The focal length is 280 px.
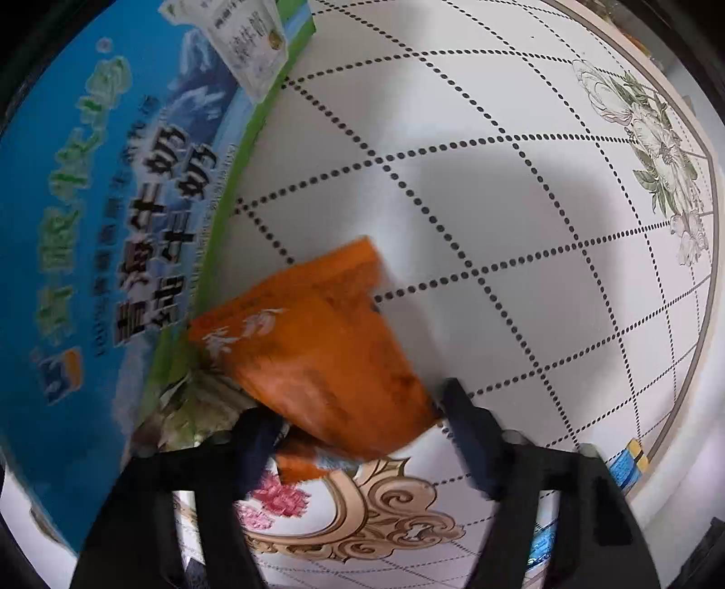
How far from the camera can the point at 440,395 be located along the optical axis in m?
0.123

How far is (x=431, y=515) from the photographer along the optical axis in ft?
0.468

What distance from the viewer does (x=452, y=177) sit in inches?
4.06

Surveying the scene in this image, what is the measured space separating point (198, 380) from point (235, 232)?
0.236 ft

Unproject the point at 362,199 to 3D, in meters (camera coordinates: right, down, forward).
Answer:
(-0.001, -0.044, 0.108)

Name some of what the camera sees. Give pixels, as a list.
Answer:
- blue milk carton box (91, 204)
- orange snack packet (326, 349)
- green-patterned packet (200, 403)

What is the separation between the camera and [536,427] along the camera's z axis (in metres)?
0.124

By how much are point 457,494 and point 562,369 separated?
9.7cm

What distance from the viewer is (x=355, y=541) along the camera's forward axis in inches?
6.05

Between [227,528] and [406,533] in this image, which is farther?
[406,533]

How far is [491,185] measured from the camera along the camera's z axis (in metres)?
0.102

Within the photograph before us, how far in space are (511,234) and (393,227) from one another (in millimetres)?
52

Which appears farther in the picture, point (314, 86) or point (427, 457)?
point (427, 457)

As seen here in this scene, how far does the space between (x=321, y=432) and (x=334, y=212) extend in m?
0.086

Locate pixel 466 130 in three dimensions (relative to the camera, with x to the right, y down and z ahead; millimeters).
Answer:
(44, -78, 98)

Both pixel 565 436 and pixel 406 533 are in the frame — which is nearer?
pixel 565 436

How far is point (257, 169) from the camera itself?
4.22 inches

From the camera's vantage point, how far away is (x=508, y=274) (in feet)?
0.360
